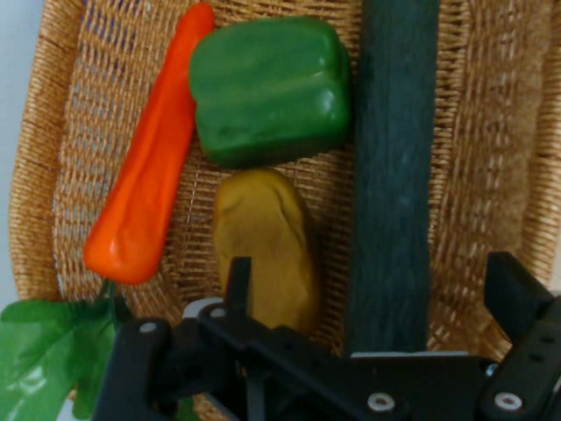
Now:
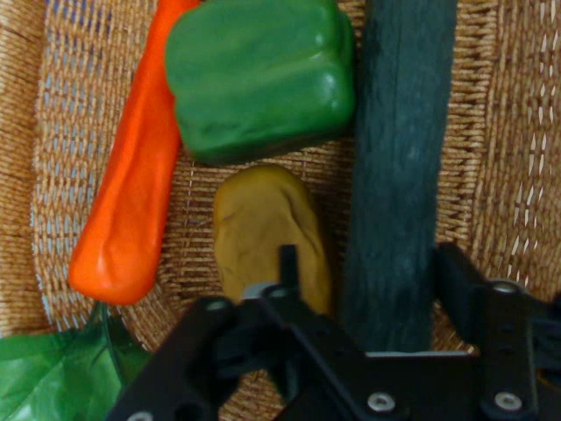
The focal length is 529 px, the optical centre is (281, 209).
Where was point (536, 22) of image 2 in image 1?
[497, 60]
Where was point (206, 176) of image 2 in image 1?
[209, 178]
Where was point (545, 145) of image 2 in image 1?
[501, 164]
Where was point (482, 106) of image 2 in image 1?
[450, 129]
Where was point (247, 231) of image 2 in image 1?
[242, 223]
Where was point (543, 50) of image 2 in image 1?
[502, 84]
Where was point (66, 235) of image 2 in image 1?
[82, 223]
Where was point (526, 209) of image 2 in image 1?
[483, 218]
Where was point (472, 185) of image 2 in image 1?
[439, 197]
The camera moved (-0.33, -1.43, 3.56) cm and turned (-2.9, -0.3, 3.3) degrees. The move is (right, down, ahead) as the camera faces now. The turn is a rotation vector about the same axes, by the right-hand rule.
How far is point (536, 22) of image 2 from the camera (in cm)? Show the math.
Same point in image 1: (497, 60)
Lens distortion: small
With the camera's turn undone = (497, 60) rotated by (2.9, 0.3, -3.3) degrees = (494, 18)
Disparity in x = 494 - 536 = -42 px
Pixels from centre = 494 - 281 = 213 px
Depth = (focal length · move right - pixels from centre · move ahead) / disparity = (529 · (-0.33) - 213 · 3.56) / (-42) = (-174.57 - 758.28) / (-42) = -932.85 / (-42) = 22.2 cm
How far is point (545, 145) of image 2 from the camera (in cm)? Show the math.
Same point in image 1: (501, 164)
Lens distortion: small
With the camera's turn undone = (501, 164) rotated by (2.9, 0.3, -3.3) degrees = (502, 124)
Disparity in x = 502 - 545 = -43 px
Pixels from centre = 502 - 281 = 221 px
Depth = (focal length · move right - pixels from centre · move ahead) / disparity = (529 · (-0.33) - 221 · 3.56) / (-43) = (-174.57 - 786.76) / (-43) = -961.33 / (-43) = 22.4 cm
